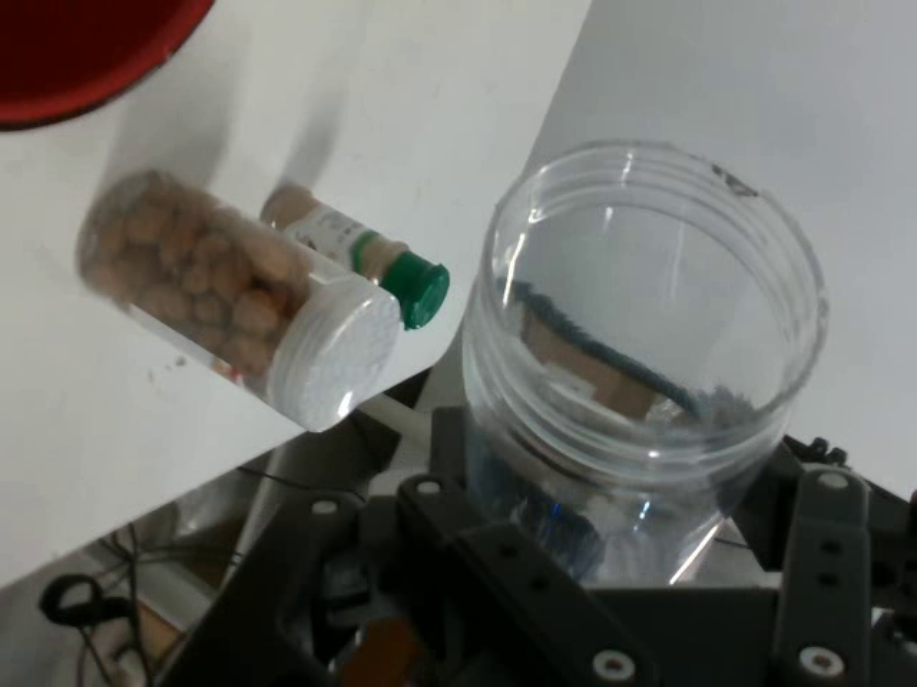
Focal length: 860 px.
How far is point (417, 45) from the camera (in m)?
0.512
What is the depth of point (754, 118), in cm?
93.7
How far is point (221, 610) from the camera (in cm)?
11.0
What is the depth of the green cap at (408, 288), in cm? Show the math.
True span ≈ 3.3 cm
Edge pixels: (384, 275), (439, 305)
Span in the image = √((439 - 384)² + (305 - 275)²) = 63 px
Depth = focal length × true span / span in the image = 860 × 3.3 / 63 = 45.0 cm
